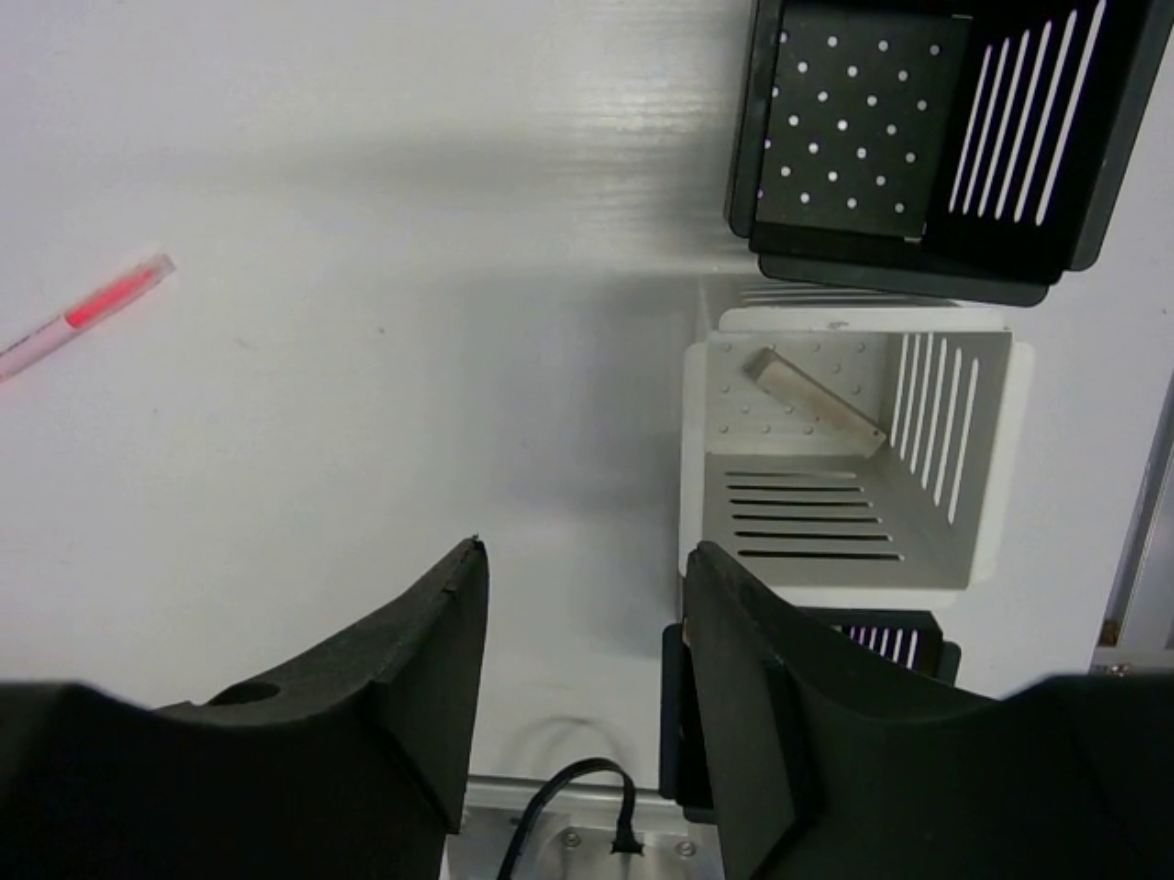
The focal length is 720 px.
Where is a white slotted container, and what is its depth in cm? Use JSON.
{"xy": [837, 527], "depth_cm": 23.8}
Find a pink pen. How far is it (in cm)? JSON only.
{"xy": [149, 274], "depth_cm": 30.3}
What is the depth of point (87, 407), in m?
0.329
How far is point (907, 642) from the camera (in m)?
0.208
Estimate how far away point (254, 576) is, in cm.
35.3
